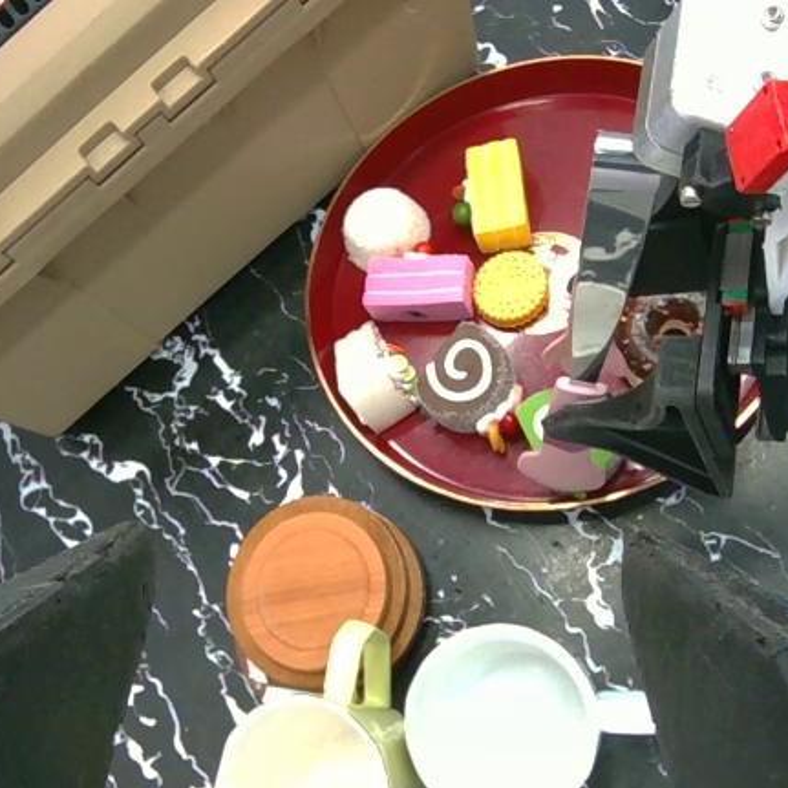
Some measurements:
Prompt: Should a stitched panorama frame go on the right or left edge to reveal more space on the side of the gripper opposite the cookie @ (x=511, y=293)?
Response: left

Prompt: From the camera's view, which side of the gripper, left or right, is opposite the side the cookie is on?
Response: left

